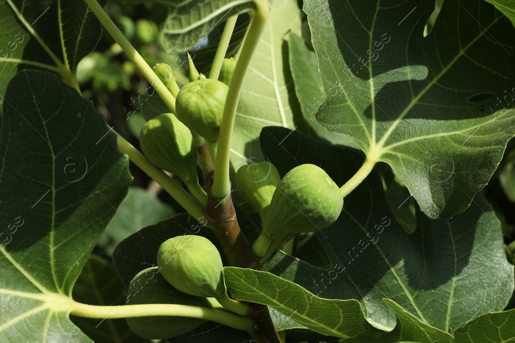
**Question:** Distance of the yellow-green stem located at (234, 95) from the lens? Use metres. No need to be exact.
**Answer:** 0.43 metres

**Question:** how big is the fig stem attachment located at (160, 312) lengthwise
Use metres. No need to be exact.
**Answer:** 0.09 metres

